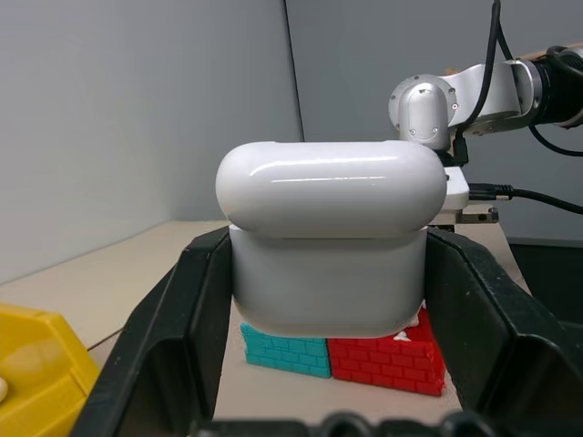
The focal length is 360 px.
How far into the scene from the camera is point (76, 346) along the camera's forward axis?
0.735 feet

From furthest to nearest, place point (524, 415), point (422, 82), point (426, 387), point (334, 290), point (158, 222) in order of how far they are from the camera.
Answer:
point (158, 222) → point (422, 82) → point (426, 387) → point (334, 290) → point (524, 415)

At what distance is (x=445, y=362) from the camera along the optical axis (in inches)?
3.09

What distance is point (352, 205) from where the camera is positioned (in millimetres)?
77

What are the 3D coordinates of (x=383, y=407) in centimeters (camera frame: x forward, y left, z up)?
(21.1, -5.5, -11.1)

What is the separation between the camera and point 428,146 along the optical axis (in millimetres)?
310

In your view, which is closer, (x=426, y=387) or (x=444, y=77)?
(x=426, y=387)

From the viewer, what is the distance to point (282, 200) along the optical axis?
0.254 ft

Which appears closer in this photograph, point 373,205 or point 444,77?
point 373,205

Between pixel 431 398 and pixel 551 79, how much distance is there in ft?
0.947

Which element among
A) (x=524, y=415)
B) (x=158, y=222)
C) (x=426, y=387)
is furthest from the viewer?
(x=158, y=222)

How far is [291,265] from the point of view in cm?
8.8

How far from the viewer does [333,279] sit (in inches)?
3.46

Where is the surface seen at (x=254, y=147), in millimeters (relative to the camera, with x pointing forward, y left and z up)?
(82, 8, 17)

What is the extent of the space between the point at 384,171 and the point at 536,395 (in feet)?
0.158

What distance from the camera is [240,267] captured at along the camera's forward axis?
0.091m

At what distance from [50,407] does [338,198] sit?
217mm

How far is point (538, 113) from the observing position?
1.029 feet

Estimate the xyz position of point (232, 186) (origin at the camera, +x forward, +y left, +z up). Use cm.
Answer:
(7.9, 1.3, 0.7)

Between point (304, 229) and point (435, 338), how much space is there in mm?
40

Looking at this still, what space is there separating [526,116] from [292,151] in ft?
1.052

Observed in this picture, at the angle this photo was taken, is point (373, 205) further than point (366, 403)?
No

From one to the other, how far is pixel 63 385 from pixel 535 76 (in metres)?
0.417
